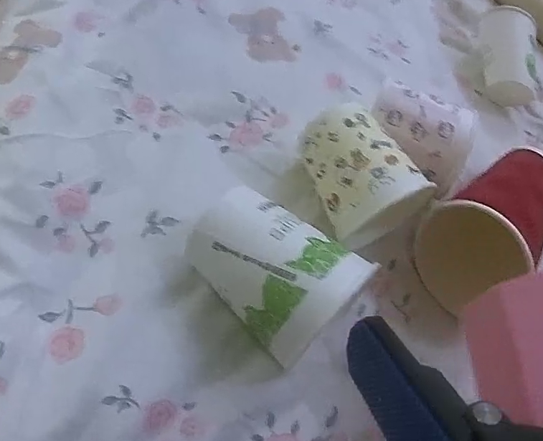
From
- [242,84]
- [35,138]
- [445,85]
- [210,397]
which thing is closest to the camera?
[210,397]

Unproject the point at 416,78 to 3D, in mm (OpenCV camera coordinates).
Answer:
(140, -126, 381)

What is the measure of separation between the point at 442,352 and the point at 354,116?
0.526 ft

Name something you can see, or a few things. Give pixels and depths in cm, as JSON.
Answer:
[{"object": "red ribbed cup", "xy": [493, 226], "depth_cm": 23.1}]

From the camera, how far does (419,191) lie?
23.7 cm

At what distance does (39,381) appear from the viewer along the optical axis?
182mm

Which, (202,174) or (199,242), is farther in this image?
(202,174)

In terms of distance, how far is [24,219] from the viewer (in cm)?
21.8

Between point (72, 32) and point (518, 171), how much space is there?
33.8 centimetres

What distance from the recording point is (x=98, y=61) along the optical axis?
0.929ft

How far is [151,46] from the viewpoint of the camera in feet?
1.010

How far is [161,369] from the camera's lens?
8.34 inches

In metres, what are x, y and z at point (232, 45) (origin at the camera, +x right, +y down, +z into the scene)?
(-0.027, -0.139, 0.334)

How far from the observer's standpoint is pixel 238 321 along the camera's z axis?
0.237 meters

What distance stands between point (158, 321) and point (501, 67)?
37.4 centimetres

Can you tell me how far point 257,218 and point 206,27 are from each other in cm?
20.1

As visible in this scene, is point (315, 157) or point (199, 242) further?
point (315, 157)

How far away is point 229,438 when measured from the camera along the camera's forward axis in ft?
0.679
